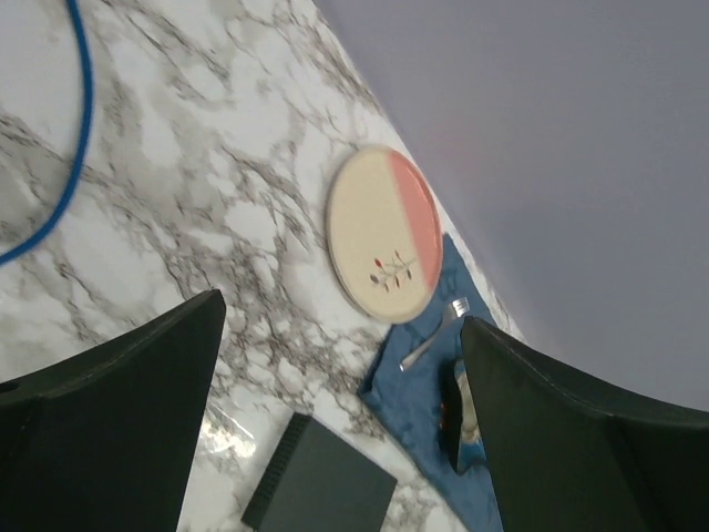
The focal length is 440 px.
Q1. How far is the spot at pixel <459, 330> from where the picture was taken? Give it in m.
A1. Roughly 0.624 m from the viewpoint.

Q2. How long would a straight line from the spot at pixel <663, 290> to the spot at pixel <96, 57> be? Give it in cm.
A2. My estimate is 69.3 cm.

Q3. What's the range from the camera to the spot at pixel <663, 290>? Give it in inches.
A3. Close to 23.2 in.

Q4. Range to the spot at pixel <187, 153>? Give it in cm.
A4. Approximately 34.9 cm.

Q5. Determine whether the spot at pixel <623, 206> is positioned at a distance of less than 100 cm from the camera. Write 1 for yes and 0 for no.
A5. 1

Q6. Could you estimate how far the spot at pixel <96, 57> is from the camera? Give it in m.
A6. The spot at pixel <96, 57> sits about 0.304 m away.

